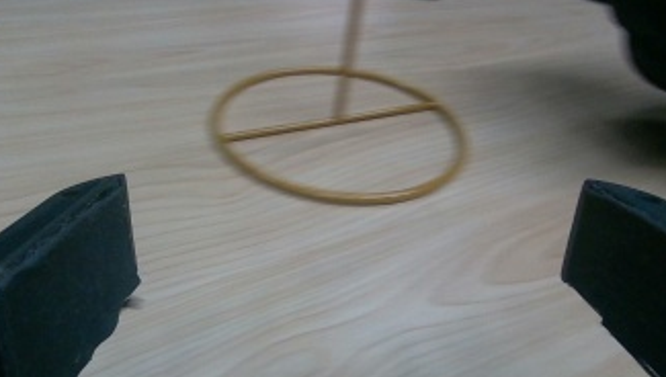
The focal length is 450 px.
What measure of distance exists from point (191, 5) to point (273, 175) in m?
0.305

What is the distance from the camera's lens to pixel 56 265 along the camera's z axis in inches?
2.46

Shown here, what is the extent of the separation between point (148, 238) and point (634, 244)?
0.174 metres

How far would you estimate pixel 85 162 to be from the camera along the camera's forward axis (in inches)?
8.94

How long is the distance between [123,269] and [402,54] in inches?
14.09

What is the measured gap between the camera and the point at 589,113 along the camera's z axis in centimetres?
34.4

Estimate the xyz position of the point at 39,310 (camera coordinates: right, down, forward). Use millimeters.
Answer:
(-40, 17, 59)

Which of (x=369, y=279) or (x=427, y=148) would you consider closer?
(x=369, y=279)

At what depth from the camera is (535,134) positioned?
0.306m

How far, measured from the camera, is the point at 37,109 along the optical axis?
26.2 centimetres

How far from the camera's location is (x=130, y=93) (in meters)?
0.291

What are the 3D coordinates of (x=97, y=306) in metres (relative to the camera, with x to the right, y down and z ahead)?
(-0.040, 0.020, 0.074)

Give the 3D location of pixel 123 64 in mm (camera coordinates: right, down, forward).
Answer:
(-157, -93, 323)

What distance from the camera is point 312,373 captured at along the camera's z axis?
152mm

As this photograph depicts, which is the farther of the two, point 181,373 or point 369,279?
point 369,279

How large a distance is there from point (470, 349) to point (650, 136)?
0.827 feet

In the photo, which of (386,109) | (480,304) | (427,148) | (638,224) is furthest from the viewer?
(386,109)

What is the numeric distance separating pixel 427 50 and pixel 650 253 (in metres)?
0.366

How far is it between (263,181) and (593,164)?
20.4cm

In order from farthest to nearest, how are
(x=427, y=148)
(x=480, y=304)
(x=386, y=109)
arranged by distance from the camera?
1. (x=386, y=109)
2. (x=427, y=148)
3. (x=480, y=304)

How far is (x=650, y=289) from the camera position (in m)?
0.077

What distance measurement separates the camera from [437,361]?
162 millimetres
